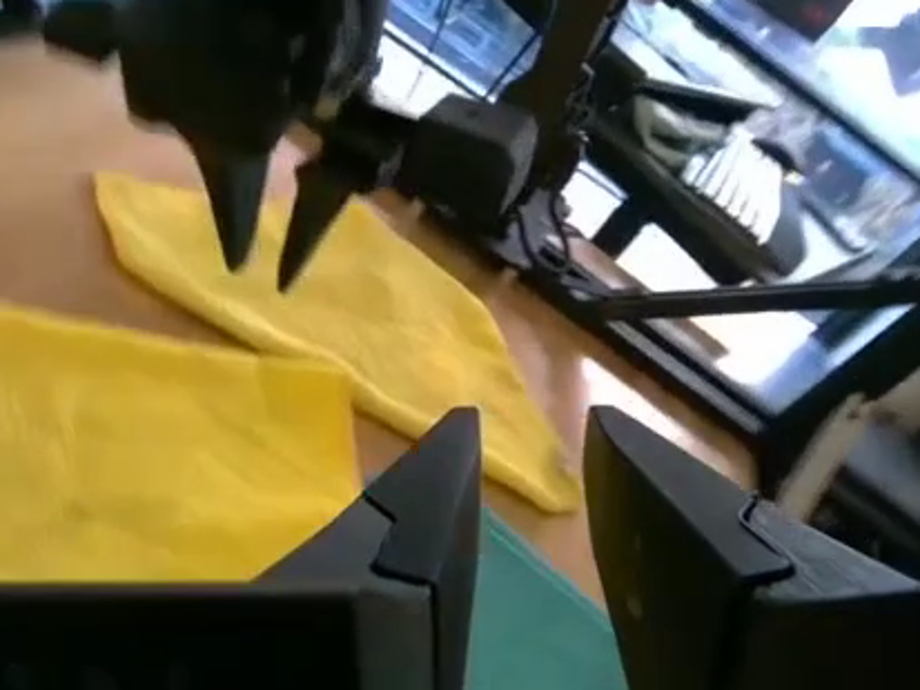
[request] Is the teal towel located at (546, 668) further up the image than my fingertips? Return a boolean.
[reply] False.
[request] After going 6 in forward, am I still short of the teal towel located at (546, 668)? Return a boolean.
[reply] True
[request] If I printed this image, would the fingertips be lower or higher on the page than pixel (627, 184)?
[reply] In the image, the fingertips appear lower than pixel (627, 184).
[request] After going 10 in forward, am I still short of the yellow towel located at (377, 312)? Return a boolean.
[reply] True
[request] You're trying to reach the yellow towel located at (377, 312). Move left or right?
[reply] Confirmed: left.
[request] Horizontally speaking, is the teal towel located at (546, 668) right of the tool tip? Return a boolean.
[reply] True
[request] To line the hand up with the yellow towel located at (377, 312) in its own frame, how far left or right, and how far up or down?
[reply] Go 2.9 in left and 4.6 in down.
